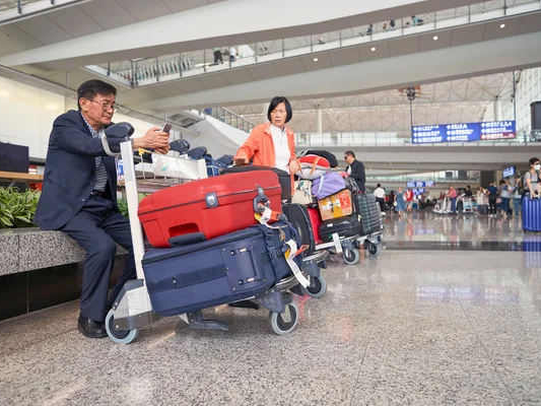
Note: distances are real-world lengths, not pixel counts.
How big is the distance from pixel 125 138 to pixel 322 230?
2.72 m

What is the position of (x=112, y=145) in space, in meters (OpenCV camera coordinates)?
(-0.87, -0.32, 2.31)

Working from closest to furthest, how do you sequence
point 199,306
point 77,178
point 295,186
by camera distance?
point 199,306 < point 77,178 < point 295,186

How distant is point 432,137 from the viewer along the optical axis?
2972cm

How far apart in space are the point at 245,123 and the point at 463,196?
58.0 ft

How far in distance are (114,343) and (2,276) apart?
3.47 ft

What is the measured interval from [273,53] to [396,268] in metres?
11.4

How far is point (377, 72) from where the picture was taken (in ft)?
48.1

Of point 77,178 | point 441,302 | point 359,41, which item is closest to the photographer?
point 77,178

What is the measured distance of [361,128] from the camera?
199 ft

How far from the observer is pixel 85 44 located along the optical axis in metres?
11.2

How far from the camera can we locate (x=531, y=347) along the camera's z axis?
6.54ft

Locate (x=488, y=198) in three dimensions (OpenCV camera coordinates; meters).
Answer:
(13.05, -0.27, 24.45)

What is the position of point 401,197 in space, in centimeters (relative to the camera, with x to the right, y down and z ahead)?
(949, -40, 2979)

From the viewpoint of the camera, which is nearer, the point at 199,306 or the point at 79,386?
the point at 79,386

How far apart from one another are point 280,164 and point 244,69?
40.2 ft

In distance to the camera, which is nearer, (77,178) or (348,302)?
(77,178)

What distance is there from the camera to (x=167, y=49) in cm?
1110

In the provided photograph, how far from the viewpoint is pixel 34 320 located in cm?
287

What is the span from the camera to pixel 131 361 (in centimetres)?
201

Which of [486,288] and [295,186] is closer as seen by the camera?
[486,288]

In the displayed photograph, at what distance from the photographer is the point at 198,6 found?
10441mm

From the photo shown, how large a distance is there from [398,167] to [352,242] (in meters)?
35.7
